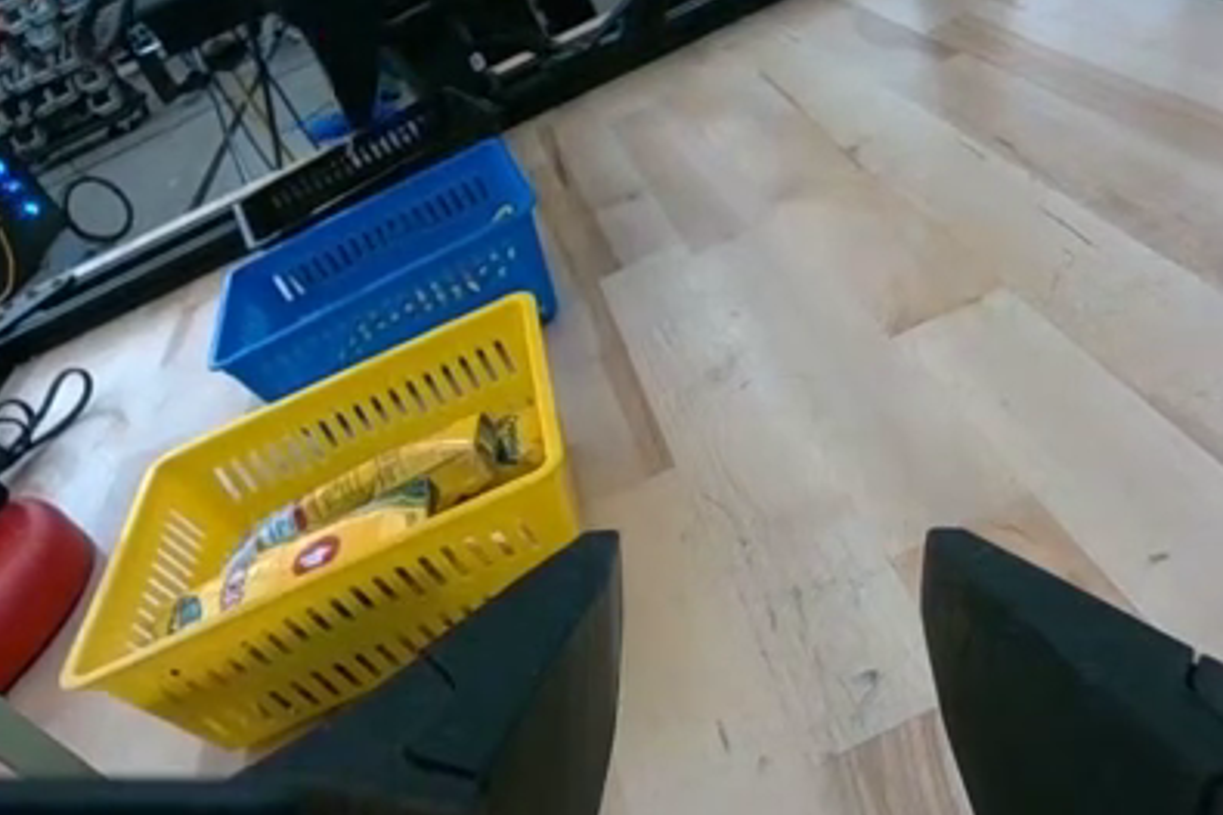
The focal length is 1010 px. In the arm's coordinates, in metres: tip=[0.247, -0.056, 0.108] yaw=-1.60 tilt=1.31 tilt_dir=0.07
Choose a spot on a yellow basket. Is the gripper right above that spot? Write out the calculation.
Yellow basket: pixel (277, 661)
Going straight down, the gripper lands: below the image
Offset right in the image: about -0.174 m
Offset up in the image: about 0.109 m
Image right, in the arm's axes = (cos(yaw), sin(yaw)) = (cos(-1.60), sin(-1.60)) = (-0.029, -1.000)
Image up, in the arm's axes = (-sin(yaw), cos(yaw)) = (1.000, -0.029)
Move = offset right * image right + offset up * image up = -0.174 * (-0.029, -1.000) + 0.109 * (1.000, -0.029) = (0.114, 0.171) m
New position = tip + move = (0.247, -0.056) + (0.114, 0.171) = (0.361, 0.115) m
Distance to move = sqrt(0.114^2 + 0.171^2) = 0.206 m
Lined up (within 0.02 m)? 0.206 >= 0.02, so no
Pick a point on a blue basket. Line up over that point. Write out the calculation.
Blue basket: pixel (329, 317)
Going straight down, the gripper lands: below the image
Offset right in the image: about -0.198 m
Offset up in the image: about 0.274 m
Image right, in the arm's axes = (cos(yaw), sin(yaw)) = (cos(-1.60), sin(-1.60)) = (-0.029, -1.000)
Image up, in the arm's axes = (-sin(yaw), cos(yaw)) = (1.000, -0.029)
Move = offset right * image right + offset up * image up = -0.198 * (-0.029, -1.000) + 0.274 * (1.000, -0.029) = (0.280, 0.190) m
New position = tip + move = (0.247, -0.056) + (0.280, 0.190) = (0.527, 0.134) m
Distance to move = sqrt(0.280^2 + 0.190^2) = 0.338 m
Lined up before the move (within 0.02 m)? 0.338 >= 0.02, so no
